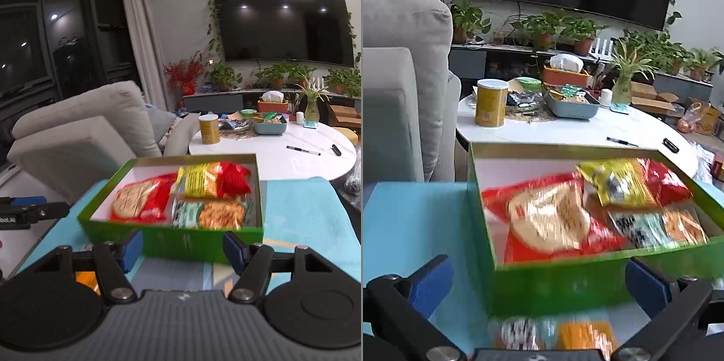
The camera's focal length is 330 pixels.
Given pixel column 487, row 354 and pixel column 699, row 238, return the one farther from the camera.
pixel column 699, row 238
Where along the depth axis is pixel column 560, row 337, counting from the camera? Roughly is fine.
212 mm
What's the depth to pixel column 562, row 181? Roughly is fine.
354 mm
